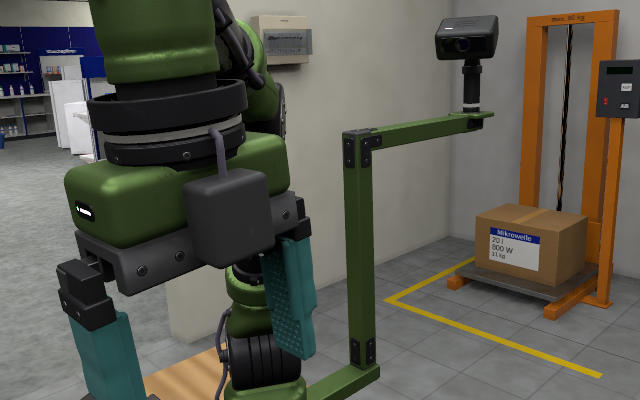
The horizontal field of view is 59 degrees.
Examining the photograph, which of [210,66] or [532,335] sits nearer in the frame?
[210,66]

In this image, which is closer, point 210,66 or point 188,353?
point 210,66

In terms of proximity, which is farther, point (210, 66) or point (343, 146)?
point (343, 146)

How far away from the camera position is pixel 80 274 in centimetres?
23.2

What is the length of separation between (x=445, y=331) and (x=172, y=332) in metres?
1.407

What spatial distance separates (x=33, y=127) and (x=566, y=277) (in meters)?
12.194

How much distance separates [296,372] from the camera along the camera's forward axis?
2.228ft

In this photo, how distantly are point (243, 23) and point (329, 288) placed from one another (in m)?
3.100

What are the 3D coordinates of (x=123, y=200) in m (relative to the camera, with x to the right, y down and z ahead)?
(-0.078, 0.000, 0.222)

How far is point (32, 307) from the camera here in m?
3.363

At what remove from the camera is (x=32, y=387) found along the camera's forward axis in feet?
8.234

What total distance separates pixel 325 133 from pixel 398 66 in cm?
76.4

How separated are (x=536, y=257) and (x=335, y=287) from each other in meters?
1.177

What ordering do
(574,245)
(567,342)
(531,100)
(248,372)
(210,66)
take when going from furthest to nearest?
(531,100), (574,245), (567,342), (248,372), (210,66)

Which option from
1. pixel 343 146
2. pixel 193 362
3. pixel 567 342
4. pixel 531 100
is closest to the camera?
pixel 343 146

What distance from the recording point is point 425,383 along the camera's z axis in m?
2.404

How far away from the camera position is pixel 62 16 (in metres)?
12.472

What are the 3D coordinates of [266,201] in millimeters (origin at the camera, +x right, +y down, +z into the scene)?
(-23, 1, 245)

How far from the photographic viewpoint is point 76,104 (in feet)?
29.580

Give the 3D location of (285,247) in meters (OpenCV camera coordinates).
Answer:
(-0.019, 0.026, 0.302)

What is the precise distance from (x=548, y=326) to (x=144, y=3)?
2.991 meters

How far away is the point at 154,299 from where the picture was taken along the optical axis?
3.399 meters

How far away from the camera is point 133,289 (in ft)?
0.759
